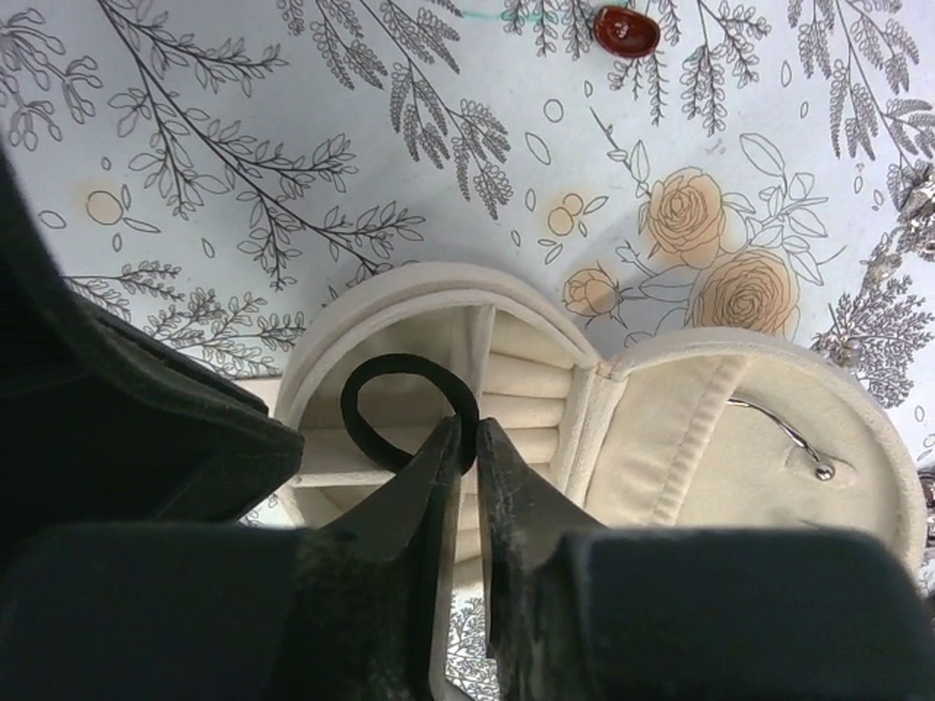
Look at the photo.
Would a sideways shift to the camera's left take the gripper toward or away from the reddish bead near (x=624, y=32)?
Away from
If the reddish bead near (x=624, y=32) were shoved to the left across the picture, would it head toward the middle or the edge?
The middle
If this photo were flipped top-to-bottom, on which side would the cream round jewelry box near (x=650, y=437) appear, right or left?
Right
